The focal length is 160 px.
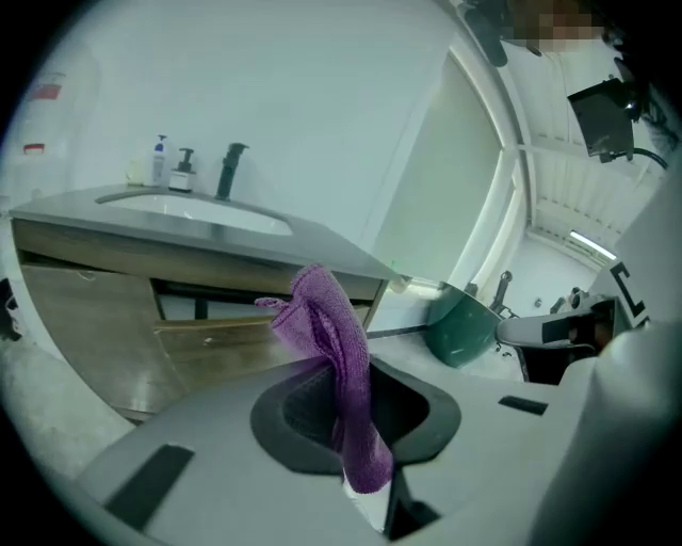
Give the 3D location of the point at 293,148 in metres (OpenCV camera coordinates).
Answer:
(-0.200, -0.470, 0.504)

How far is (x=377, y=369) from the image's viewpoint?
74 millimetres

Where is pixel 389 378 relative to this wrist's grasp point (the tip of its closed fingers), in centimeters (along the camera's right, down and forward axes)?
(1.3, -0.3, -4.2)

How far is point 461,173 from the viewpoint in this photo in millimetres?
1172

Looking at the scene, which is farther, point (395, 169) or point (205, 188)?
point (395, 169)

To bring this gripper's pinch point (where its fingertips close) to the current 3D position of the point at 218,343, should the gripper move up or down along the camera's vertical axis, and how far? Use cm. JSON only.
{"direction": "down", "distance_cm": 5.1}

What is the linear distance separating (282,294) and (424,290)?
5.274 ft

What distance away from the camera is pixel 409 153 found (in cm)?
70.5

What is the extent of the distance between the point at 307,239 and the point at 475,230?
91.26 inches

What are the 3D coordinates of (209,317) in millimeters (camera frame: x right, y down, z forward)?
(-203, 66, 192)

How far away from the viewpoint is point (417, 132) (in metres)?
0.663

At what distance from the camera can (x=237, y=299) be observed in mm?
207

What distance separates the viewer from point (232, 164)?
385mm

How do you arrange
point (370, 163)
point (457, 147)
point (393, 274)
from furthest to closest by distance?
point (457, 147)
point (370, 163)
point (393, 274)

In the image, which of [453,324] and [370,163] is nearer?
[370,163]

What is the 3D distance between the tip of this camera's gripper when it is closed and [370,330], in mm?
1232

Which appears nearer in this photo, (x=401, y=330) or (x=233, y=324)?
(x=233, y=324)

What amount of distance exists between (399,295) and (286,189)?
106.8 cm

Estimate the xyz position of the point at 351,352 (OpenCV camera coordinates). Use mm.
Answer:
(2, 43, 82)

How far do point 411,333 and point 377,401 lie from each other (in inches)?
69.45

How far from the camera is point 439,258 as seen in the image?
62.44 inches

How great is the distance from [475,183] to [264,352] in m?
2.184

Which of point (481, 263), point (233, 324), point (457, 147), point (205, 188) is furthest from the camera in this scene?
point (481, 263)

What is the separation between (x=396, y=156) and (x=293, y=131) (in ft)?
1.653

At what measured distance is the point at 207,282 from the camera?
17.5 centimetres

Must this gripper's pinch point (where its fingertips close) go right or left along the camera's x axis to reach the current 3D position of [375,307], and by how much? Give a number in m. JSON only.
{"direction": "right", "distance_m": 0.058}

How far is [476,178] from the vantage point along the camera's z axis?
4.302 feet
